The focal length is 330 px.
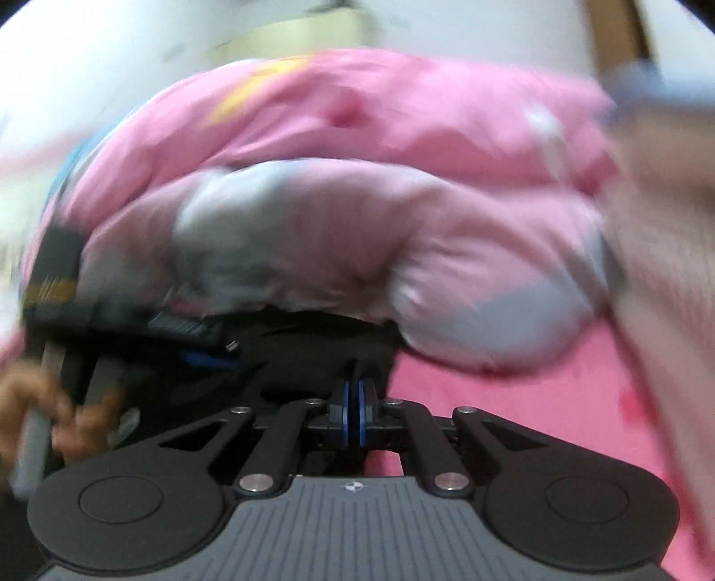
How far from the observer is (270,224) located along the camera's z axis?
0.28 metres

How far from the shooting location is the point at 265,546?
0.126 feet

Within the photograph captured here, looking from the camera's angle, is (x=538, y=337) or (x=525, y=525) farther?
(x=538, y=337)

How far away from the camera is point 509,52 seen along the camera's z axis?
155.4cm

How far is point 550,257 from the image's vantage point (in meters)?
0.22

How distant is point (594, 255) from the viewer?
0.24m

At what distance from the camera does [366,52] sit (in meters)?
0.30

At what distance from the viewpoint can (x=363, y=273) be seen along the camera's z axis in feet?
0.98

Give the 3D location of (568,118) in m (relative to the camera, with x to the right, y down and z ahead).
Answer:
(0.236, -0.205, 0.271)

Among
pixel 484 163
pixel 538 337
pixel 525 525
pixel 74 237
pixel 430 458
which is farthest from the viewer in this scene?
pixel 484 163

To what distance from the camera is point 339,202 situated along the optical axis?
24.9cm

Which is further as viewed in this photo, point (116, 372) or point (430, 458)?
point (116, 372)

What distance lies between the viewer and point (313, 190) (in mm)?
252

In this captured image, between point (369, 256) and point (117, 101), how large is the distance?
1.70 meters

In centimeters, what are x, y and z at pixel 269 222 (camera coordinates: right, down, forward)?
(-7.4, -7.2, 27.9)

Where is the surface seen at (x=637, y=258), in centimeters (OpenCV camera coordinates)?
(20.4, -3.4, 17.6)

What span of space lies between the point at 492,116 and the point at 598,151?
14.9 centimetres

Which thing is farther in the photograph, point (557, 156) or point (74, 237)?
point (557, 156)

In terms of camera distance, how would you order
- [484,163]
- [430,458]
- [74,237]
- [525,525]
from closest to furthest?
[525,525] → [430,458] → [74,237] → [484,163]

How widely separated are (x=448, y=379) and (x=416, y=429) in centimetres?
16.1

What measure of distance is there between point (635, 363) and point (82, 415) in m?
0.41

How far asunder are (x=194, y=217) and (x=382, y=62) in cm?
26.0

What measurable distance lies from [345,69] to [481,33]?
7.076 ft
